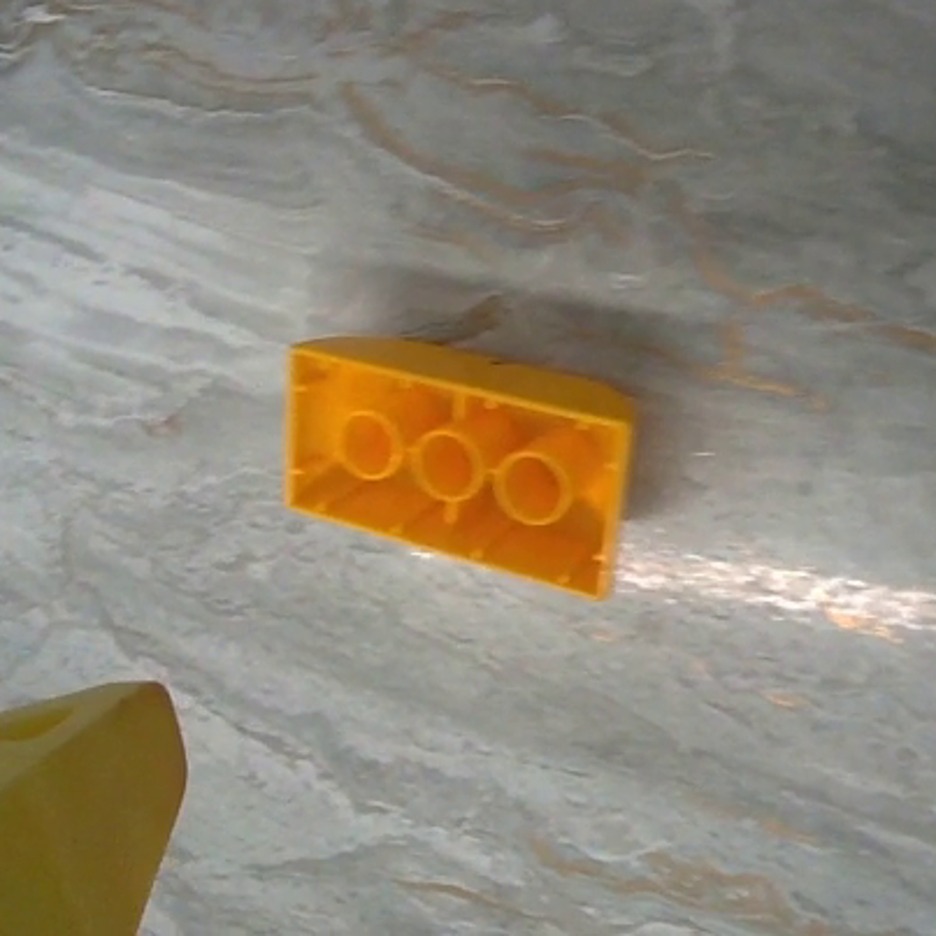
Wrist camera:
<question>Is it true that the yellow-orange lego located at (x=461, y=454) is more than 1.4 centimetres off the gripper's pointing axis?
A. Yes
B. No</question>
<answer>A.</answer>
<question>Would advancing the gripper 4.2 centimetres along its pointing direction leave the fingertips short of the point level with the yellow-orange lego located at (x=461, y=454)?
A. No
B. Yes</question>
<answer>B.</answer>
